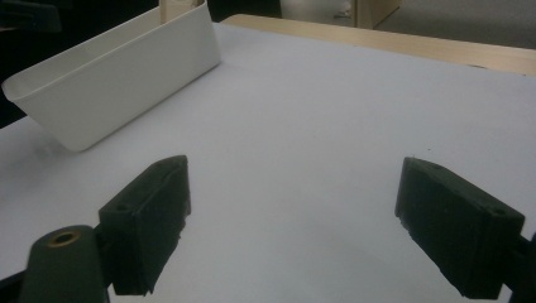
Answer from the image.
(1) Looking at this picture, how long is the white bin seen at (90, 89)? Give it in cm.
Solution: about 26 cm
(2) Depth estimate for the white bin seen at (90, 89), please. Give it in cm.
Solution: about 33 cm
